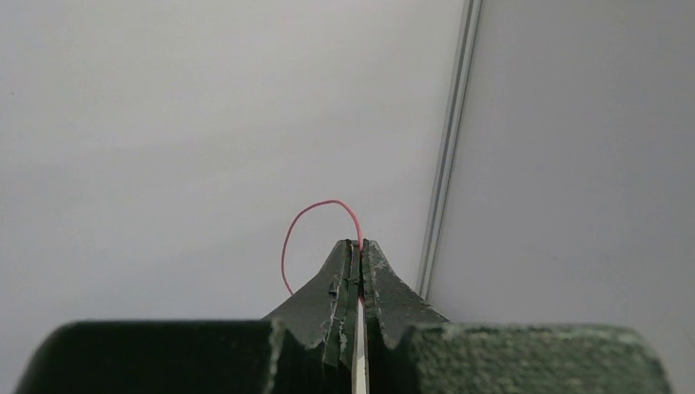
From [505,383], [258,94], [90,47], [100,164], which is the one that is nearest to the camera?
[505,383]

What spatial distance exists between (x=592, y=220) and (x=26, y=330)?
859 mm

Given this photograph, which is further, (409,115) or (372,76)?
(409,115)

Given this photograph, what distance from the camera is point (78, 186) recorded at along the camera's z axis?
0.430 m

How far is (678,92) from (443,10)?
1.307ft

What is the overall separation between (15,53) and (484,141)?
0.757 metres

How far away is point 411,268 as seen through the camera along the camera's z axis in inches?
39.81

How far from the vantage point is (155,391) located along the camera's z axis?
0.099 feet

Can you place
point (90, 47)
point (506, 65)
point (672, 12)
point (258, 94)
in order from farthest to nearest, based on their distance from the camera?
1. point (506, 65)
2. point (672, 12)
3. point (258, 94)
4. point (90, 47)

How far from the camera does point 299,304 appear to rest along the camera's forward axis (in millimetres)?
86

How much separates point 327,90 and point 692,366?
78.9 centimetres

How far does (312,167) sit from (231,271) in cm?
19.7

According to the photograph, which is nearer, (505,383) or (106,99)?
(505,383)

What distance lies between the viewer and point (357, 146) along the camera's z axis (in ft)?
2.302

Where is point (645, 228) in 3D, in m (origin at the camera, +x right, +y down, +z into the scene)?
(0.518, 0.055, 0.689)

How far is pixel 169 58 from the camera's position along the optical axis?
443mm

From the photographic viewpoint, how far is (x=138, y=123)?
0.446 metres

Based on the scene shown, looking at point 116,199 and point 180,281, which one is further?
point 180,281

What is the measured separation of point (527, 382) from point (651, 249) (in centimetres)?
84.5

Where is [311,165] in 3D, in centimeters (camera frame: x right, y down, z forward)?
(-5.6, -5.0, 64.3)

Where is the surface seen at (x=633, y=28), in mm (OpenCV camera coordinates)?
(449, -265, 621)

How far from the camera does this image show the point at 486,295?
3.145 ft

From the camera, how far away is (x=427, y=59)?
0.748 m
